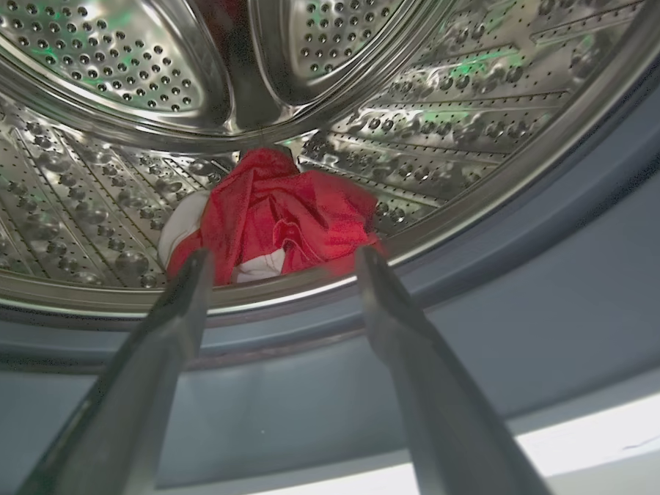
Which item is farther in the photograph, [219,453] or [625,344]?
[219,453]

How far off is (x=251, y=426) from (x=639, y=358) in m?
0.155

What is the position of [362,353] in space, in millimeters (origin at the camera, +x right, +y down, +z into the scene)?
(17, 56, 197)

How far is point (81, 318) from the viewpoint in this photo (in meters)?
0.174

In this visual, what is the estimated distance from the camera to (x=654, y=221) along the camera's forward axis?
0.132 m

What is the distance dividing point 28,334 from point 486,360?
209 mm

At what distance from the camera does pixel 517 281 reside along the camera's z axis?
0.562ft

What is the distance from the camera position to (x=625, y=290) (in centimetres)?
13.6

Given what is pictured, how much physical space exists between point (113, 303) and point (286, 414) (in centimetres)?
11.0

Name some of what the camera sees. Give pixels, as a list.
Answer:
- plain red garment (283, 217)
- steel drum (45, 128)

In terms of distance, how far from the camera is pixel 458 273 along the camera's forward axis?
7.65 inches

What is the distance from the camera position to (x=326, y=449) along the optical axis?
165mm

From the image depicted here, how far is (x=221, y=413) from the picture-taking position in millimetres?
174

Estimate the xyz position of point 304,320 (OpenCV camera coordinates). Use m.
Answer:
(-0.015, 0.042, 0.208)

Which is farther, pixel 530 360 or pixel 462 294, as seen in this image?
pixel 462 294

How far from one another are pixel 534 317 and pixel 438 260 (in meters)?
0.057

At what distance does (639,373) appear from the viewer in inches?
4.99
